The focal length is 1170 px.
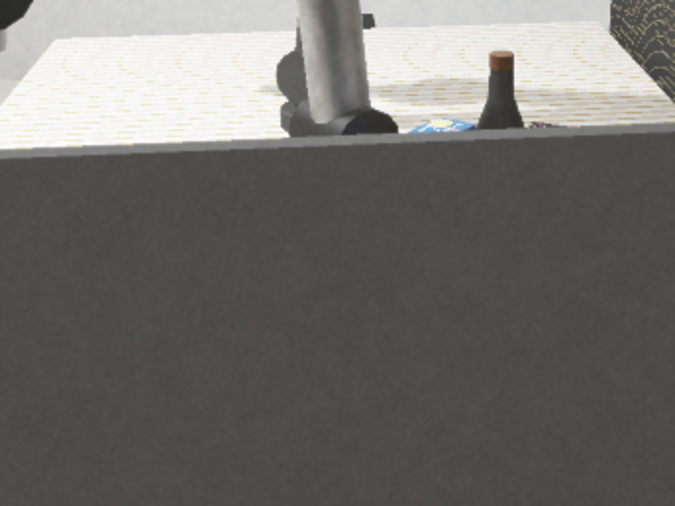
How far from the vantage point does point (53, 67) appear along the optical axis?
7.294 feet

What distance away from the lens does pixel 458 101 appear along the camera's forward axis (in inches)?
76.78

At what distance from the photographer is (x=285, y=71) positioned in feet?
5.861

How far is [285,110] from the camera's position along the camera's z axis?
5.976 ft

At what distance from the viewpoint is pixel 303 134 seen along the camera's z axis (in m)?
1.406

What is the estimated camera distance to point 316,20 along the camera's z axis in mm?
1315

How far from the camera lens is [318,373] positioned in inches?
34.37

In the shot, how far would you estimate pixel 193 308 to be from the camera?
84.9 centimetres

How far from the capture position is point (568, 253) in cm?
83.5
